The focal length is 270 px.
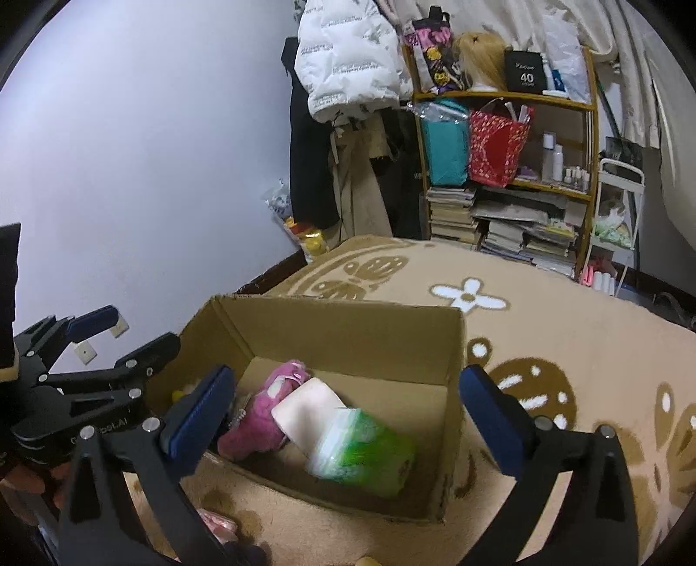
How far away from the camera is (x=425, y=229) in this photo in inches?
43.88

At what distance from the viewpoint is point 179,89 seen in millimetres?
679

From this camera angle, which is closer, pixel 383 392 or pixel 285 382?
pixel 285 382

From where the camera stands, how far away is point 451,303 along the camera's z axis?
13.71 inches

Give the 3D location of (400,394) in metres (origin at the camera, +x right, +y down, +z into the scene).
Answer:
(0.053, 0.105, 0.251)

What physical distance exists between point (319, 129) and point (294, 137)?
11.8 cm

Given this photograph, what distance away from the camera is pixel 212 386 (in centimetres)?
8.6

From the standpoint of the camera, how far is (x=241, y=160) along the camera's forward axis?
100.0 cm

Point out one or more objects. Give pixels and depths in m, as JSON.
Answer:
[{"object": "green pack", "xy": [370, 449], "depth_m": 0.146}, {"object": "box", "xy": [348, 322], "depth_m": 0.223}]

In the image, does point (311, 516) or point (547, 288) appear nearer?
point (311, 516)

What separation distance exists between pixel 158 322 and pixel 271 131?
3.234ft

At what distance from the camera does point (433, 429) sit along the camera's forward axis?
21.3 centimetres

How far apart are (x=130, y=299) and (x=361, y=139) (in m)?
1.12

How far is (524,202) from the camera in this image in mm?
849

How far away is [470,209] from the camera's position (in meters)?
0.94

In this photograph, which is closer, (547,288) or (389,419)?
(389,419)

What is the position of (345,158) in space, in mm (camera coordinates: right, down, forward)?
(-8, -506, 958)

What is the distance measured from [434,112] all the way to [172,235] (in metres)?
1.09
